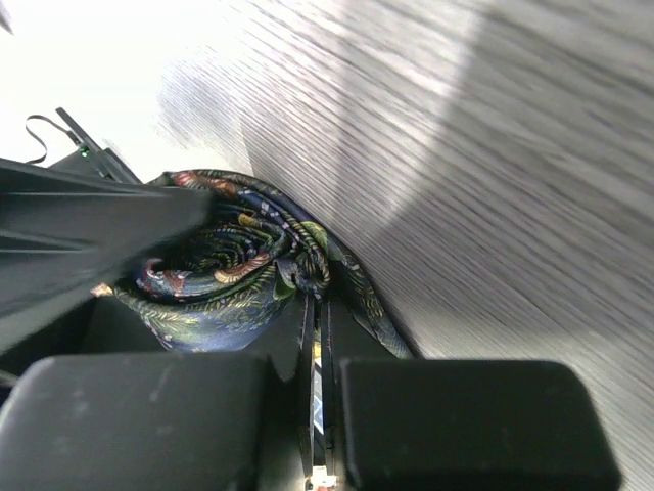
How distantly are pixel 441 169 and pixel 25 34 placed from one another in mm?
418

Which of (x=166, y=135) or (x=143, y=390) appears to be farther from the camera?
(x=166, y=135)

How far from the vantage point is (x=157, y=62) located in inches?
5.65

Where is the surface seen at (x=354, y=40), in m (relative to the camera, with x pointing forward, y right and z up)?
(0.066, 0.004, 0.034)

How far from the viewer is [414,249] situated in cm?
9.5

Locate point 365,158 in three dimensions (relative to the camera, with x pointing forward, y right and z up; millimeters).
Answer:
(86, 8, 19)

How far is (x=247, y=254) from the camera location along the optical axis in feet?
0.434

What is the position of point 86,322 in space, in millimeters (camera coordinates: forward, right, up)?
(192, -117, -37)

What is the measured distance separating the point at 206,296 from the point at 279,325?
0.040 meters

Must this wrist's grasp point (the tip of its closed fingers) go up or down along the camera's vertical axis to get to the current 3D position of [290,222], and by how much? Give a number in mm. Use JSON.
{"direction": "up", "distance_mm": 25}

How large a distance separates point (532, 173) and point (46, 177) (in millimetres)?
136

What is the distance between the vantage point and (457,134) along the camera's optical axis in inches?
2.47

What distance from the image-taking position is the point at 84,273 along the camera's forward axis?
0.111 m

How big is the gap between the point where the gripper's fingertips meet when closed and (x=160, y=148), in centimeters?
14.8

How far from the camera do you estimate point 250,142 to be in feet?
0.416

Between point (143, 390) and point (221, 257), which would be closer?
point (143, 390)

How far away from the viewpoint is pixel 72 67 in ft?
0.904

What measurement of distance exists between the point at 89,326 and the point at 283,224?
131 millimetres

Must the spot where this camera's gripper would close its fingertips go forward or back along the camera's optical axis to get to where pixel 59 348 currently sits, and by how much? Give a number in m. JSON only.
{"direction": "forward", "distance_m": 0.027}

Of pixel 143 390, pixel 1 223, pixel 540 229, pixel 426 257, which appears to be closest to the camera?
pixel 143 390

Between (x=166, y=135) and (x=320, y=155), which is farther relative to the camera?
(x=166, y=135)

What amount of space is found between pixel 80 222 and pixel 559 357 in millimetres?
131

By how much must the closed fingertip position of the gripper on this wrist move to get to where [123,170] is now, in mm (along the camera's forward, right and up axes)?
(303, -231, 103)

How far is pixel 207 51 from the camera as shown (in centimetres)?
10.8

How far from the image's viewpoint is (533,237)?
65 millimetres

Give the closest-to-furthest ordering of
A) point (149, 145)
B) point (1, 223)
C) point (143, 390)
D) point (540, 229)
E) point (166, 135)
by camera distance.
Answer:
point (143, 390)
point (540, 229)
point (1, 223)
point (166, 135)
point (149, 145)

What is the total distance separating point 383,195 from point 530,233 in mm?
34
